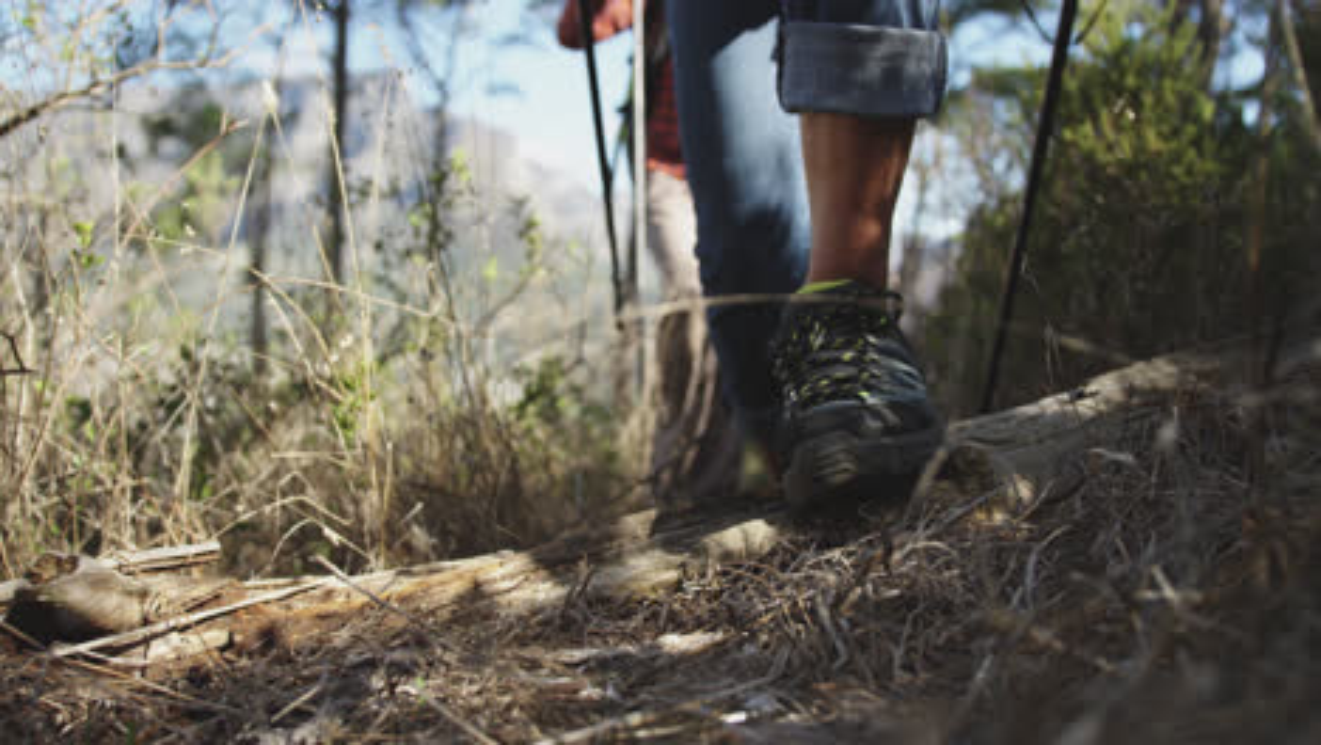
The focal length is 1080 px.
What does the hiking boot measure across?
Just about 10.4 centimetres.
Distance of the hiking boot from the lens?
The depth is 78.4 centimetres.
